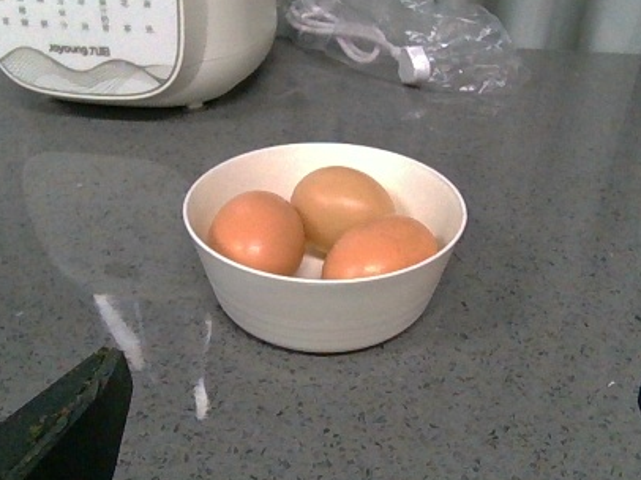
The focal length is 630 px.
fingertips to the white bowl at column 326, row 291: 12.4cm
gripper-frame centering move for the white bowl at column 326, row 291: 0.8cm left, 6.2cm down
